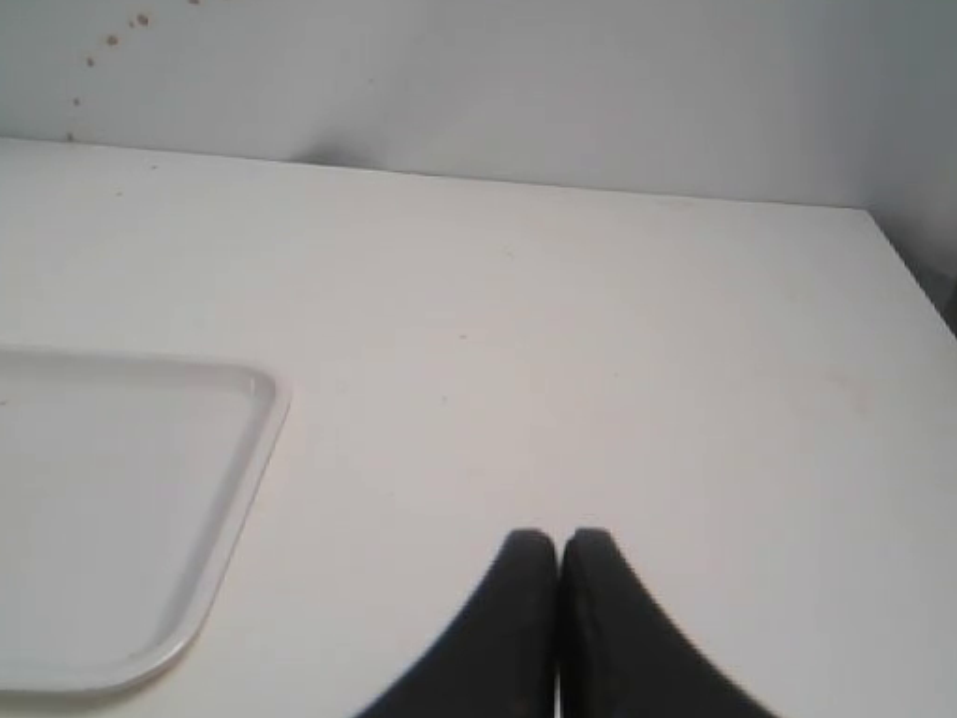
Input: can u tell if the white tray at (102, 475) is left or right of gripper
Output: left
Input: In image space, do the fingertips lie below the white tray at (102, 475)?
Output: yes
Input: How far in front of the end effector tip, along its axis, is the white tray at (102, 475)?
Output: 258 mm
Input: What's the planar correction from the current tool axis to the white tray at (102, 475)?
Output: left by 186 mm, down by 100 mm
